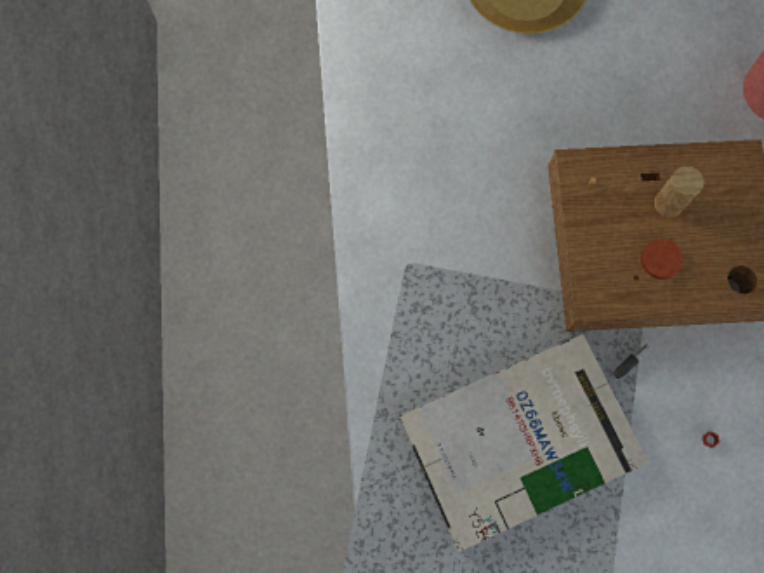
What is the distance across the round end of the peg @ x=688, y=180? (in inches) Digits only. 1
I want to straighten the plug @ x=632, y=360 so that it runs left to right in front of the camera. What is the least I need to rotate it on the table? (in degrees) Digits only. 42
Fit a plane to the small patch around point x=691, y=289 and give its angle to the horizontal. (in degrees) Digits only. 0
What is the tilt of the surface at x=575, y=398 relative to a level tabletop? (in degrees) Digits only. 0
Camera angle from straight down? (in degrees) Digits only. 15
